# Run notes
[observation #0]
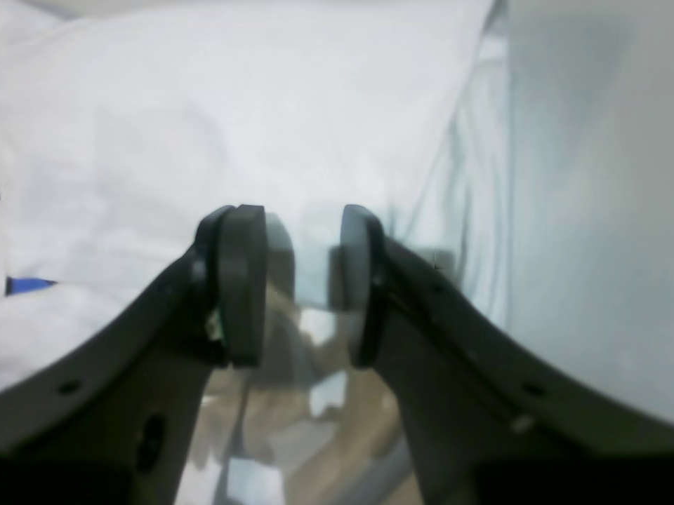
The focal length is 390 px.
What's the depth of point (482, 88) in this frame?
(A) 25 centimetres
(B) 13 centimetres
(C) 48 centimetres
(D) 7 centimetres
B
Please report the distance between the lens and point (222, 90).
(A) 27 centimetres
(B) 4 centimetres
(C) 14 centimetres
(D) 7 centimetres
C
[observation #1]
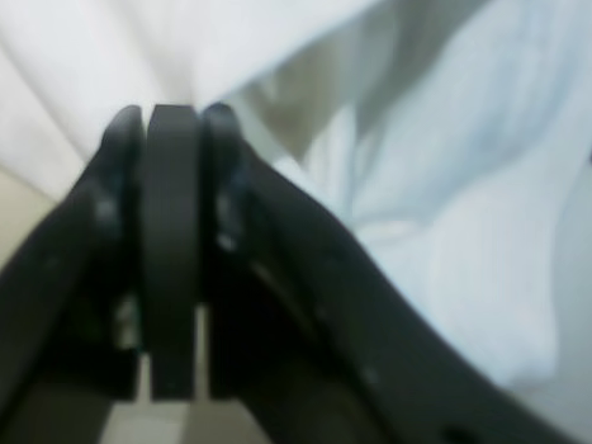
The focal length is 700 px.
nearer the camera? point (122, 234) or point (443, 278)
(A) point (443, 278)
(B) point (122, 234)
B
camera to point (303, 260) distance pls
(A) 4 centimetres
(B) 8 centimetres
B
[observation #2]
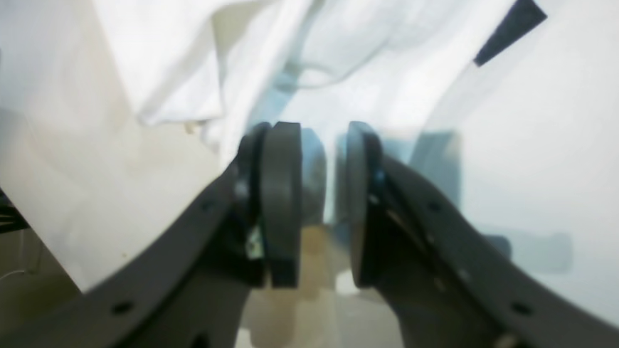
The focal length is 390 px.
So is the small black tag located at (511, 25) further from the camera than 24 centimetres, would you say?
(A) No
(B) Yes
A
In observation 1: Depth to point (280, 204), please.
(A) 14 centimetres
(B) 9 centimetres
B
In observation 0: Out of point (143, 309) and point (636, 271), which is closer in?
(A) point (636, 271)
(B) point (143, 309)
B
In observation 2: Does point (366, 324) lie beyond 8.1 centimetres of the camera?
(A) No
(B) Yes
B
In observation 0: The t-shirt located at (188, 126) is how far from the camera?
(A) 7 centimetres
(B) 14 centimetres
B
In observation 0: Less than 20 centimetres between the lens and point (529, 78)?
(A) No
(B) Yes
B
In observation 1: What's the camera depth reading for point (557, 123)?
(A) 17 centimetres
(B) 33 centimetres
A
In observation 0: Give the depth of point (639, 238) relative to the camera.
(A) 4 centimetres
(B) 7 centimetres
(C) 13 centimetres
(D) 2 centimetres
C
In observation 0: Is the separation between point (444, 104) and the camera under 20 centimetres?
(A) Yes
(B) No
A
